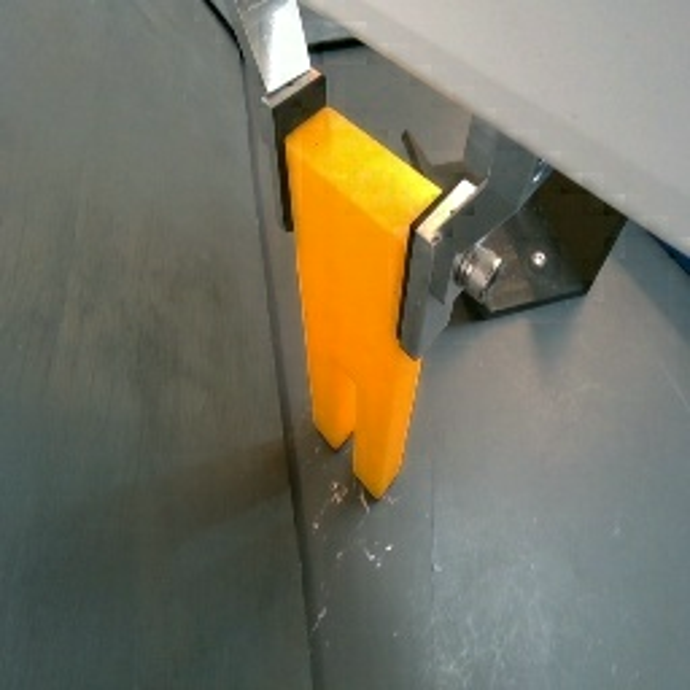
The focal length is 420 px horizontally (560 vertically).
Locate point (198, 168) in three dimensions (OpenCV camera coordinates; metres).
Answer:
(-0.099, -0.094, 0.298)

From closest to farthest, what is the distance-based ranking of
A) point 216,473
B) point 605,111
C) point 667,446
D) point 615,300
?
point 605,111
point 216,473
point 667,446
point 615,300

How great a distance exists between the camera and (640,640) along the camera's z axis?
0.677ft

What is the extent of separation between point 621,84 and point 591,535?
8.80 inches

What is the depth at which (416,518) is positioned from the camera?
235 mm

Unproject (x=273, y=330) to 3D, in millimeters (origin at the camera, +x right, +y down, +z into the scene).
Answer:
(-44, -8, 292)

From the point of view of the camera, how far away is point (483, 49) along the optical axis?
7.0 cm

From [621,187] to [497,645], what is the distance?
196 millimetres

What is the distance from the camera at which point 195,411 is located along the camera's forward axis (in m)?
0.210

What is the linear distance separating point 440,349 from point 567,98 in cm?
22.4

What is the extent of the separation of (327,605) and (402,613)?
39 mm

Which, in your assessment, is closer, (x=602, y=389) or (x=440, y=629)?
(x=440, y=629)

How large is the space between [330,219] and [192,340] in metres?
0.122

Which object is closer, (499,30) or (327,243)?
(499,30)

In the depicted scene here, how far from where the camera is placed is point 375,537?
0.757 feet

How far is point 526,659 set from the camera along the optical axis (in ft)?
0.669

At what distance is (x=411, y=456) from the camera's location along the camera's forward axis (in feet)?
0.822

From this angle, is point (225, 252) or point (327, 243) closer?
point (327, 243)

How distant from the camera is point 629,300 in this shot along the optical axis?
0.297m

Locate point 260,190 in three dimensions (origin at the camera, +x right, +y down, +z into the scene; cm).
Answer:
(-6.5, -9.8, 35.3)

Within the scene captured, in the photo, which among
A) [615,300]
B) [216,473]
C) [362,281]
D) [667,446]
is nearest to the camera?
[362,281]

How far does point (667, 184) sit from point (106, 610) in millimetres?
179

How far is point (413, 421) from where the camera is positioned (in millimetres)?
260
